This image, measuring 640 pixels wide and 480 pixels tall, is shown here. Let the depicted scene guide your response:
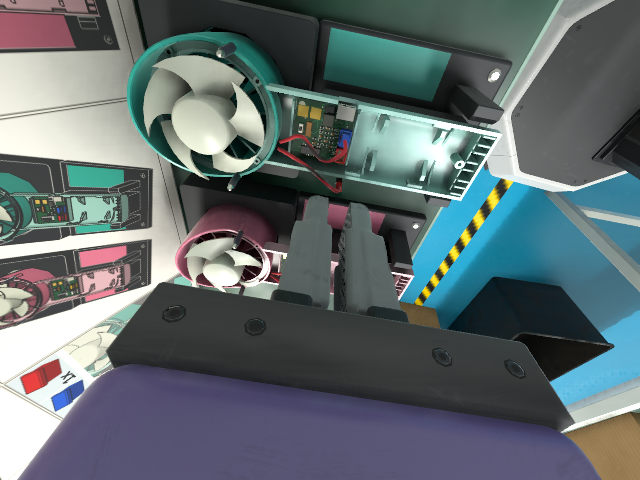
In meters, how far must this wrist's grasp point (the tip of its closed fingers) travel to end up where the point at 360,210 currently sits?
0.021

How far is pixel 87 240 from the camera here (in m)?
0.170

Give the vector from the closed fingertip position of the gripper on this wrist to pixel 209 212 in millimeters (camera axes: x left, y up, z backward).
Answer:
(86, 9, -38)

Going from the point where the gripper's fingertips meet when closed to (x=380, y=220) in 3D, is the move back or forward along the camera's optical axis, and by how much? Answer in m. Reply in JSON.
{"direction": "forward", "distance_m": 0.051}

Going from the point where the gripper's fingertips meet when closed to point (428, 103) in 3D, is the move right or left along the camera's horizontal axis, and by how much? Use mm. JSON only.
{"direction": "right", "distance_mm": 52}

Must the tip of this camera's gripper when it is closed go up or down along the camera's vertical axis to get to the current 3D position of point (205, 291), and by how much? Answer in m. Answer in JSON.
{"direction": "down", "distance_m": 0.023}

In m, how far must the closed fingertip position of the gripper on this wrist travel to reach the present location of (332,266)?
0.060

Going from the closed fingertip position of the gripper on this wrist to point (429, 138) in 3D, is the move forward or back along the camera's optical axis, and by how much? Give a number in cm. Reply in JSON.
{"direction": "back", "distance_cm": 1.8}

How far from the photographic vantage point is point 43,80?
0.121 metres

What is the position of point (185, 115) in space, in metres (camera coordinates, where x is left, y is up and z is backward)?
(0.056, 0.052, -0.112)

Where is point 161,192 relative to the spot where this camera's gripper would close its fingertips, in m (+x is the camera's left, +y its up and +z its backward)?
(0.122, 0.024, -0.043)

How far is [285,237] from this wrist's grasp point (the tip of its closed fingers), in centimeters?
6.6

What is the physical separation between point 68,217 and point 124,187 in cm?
3.3

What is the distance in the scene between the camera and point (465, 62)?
13.5 centimetres

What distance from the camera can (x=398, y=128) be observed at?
133 millimetres

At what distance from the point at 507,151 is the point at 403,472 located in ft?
2.679

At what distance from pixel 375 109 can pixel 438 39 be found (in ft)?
0.195

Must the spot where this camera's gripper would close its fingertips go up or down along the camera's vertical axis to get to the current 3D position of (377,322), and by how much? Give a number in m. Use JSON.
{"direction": "down", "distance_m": 0.031}

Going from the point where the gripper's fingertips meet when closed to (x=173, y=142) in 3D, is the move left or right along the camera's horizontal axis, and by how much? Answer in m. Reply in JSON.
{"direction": "left", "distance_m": 0.078}

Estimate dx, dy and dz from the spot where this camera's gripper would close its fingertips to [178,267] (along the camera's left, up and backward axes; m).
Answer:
(0.104, -0.029, -0.031)
